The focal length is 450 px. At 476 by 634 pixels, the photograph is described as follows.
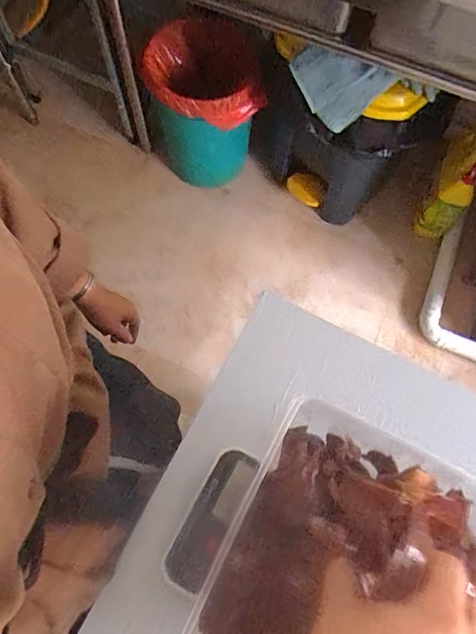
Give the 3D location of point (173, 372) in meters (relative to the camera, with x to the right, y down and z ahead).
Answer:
(-0.178, 0.154, 1.252)

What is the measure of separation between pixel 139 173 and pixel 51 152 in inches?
11.36

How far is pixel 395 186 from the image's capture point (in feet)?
3.97

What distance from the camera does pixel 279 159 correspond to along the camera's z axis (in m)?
1.36

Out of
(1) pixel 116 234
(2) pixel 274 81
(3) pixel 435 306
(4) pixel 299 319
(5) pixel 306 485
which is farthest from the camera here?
(1) pixel 116 234

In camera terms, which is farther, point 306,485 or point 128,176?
point 128,176

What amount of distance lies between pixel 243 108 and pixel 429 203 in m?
0.57

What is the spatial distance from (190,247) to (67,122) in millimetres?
607

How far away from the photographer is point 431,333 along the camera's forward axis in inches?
50.00

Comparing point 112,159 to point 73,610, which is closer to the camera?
point 73,610

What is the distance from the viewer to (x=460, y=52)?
0.83 m

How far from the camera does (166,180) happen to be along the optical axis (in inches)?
58.71

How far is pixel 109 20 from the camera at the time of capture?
1.06 m

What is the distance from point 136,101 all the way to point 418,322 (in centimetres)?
102.8

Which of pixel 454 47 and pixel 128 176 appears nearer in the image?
pixel 454 47

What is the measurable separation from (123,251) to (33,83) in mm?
637

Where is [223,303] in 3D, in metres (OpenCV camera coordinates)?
(-0.044, -0.041, 1.328)

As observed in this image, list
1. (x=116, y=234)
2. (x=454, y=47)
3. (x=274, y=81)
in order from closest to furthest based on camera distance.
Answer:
(x=454, y=47) < (x=274, y=81) < (x=116, y=234)

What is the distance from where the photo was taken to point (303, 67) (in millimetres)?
979

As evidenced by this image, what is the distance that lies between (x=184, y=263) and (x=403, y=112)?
0.73 m

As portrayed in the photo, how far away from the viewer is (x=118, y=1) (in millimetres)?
1012

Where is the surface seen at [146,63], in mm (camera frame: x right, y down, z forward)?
(-231, -642, 1140)

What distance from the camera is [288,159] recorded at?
1.34 metres
